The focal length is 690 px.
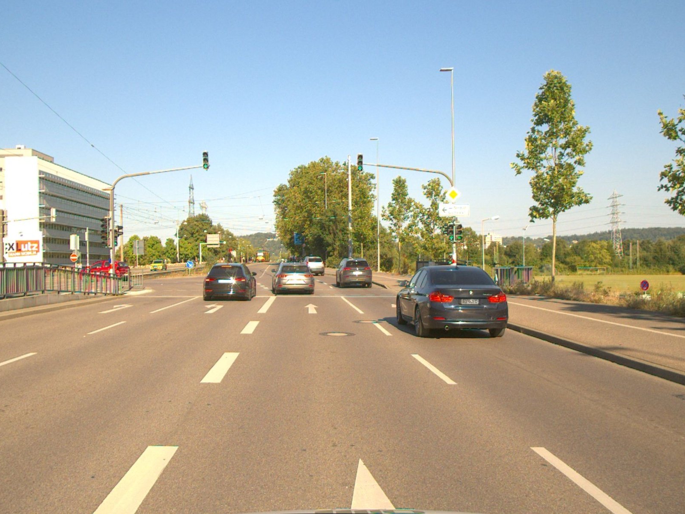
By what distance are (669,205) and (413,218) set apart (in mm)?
44948

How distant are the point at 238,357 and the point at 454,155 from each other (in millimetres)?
32398

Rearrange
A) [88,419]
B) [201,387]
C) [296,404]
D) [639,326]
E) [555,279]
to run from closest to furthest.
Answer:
[88,419] < [296,404] < [201,387] < [639,326] < [555,279]

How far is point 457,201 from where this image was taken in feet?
116

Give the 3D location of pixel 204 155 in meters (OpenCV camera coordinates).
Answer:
(-6.82, -4.76, 34.05)

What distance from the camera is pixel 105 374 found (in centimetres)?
936

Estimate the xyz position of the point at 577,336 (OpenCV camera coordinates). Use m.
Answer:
(4.45, 1.44, 13.14)

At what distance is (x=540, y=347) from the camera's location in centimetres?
1265

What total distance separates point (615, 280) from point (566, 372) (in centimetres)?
1247

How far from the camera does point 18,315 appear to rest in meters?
18.1

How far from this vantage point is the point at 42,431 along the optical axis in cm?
626

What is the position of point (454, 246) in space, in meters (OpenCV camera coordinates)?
(6.68, -0.58, 41.32)

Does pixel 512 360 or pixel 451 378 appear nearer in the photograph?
pixel 451 378

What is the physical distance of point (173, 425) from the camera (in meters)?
6.56

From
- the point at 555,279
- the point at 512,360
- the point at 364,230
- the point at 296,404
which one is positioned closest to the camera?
the point at 296,404

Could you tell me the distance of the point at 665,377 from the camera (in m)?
9.41

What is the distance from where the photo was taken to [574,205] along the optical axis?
28743 millimetres

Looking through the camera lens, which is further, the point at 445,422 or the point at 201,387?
the point at 201,387

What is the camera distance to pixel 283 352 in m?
11.8

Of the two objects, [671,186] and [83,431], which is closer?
[83,431]

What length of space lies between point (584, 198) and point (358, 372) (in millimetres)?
19855

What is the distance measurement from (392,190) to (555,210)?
3490 cm

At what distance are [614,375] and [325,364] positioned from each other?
13.4ft
